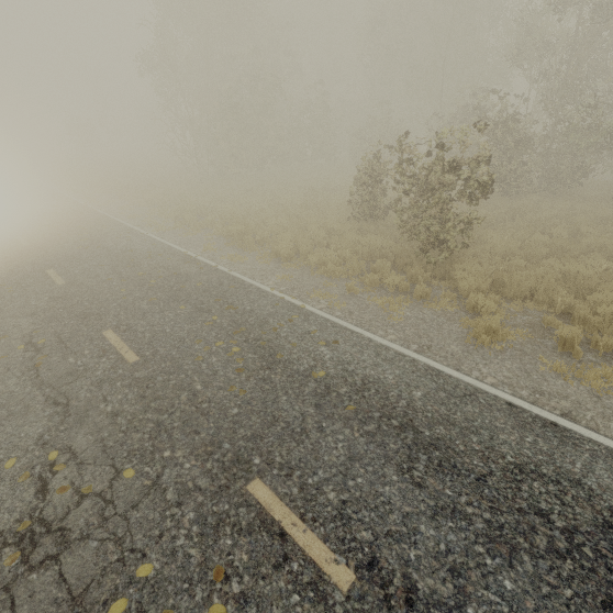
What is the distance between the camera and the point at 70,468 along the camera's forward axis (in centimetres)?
459

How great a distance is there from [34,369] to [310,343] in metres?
4.93

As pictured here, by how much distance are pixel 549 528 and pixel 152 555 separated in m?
4.08

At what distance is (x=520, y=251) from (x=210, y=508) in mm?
10804

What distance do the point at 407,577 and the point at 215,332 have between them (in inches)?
205

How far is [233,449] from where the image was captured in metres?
4.67

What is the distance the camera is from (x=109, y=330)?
746 centimetres

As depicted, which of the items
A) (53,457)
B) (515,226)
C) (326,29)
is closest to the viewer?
(53,457)

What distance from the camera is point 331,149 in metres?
28.8

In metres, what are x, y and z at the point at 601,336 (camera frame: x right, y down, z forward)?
(5.99, 0.61, 6.95)

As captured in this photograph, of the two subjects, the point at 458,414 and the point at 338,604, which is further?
the point at 458,414

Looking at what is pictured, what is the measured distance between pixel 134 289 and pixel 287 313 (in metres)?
4.24

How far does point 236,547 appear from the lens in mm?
3634

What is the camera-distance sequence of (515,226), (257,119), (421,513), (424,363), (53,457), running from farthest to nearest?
(257,119) > (515,226) > (424,363) > (53,457) > (421,513)

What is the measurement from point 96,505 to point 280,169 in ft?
88.1

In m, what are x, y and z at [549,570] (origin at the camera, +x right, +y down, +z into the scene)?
(2.30, 2.49, 3.29)

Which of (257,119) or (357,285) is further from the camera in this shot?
(257,119)

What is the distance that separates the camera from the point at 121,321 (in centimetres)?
776

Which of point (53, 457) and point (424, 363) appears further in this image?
point (424, 363)

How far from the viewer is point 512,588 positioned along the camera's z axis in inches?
125

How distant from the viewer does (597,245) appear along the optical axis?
35.0 ft
